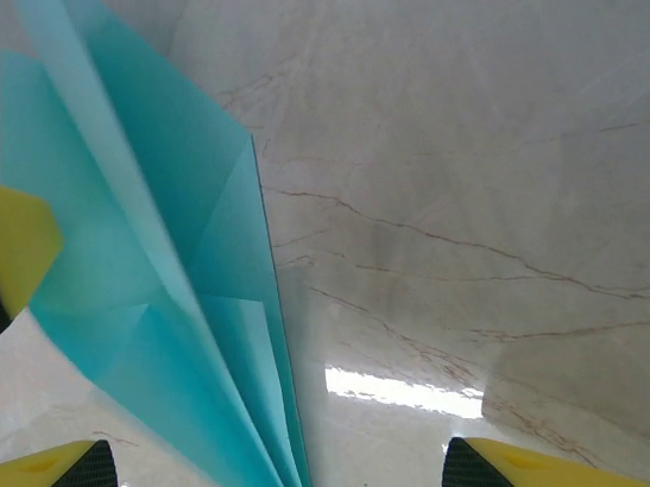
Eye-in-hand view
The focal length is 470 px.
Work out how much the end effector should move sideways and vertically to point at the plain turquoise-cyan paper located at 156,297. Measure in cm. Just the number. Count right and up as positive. (-4.0, 0.1)
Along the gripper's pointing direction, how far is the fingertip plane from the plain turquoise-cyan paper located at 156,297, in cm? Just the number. 6.9
